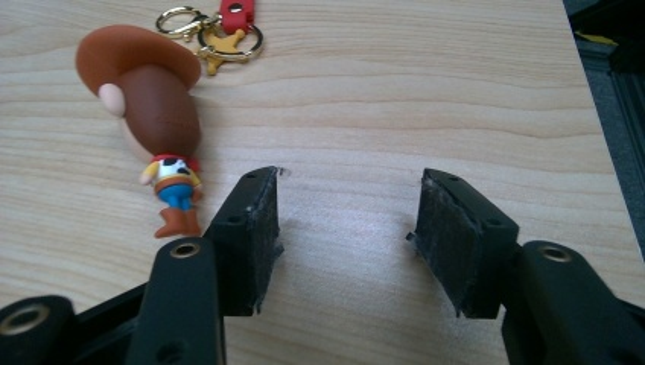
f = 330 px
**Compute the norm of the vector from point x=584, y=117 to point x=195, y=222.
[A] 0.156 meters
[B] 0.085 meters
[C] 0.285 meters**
A

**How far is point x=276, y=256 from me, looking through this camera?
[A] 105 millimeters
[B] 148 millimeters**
A

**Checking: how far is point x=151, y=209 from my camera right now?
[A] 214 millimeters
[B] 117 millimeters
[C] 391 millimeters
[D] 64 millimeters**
B

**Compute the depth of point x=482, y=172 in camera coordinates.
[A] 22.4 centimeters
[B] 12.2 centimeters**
B

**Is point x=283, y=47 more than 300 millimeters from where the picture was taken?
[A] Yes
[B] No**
B

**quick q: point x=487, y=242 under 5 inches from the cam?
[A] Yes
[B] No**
A

